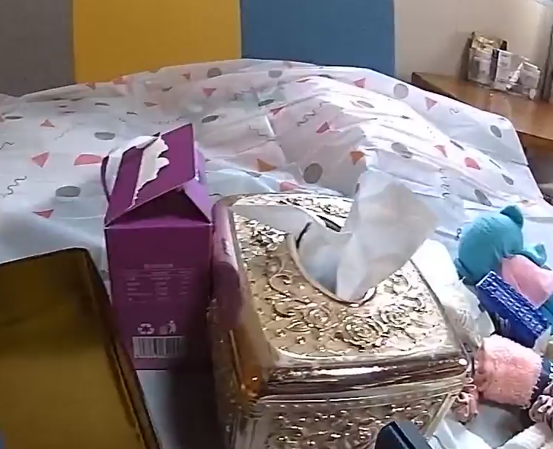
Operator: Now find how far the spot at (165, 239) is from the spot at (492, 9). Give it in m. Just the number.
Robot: 1.537
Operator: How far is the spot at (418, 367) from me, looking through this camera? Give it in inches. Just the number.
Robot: 7.6
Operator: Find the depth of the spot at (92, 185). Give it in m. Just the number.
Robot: 0.519
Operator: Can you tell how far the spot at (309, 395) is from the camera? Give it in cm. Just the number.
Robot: 18.1
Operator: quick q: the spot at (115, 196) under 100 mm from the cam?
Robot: no
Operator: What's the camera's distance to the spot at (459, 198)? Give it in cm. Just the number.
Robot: 56.1
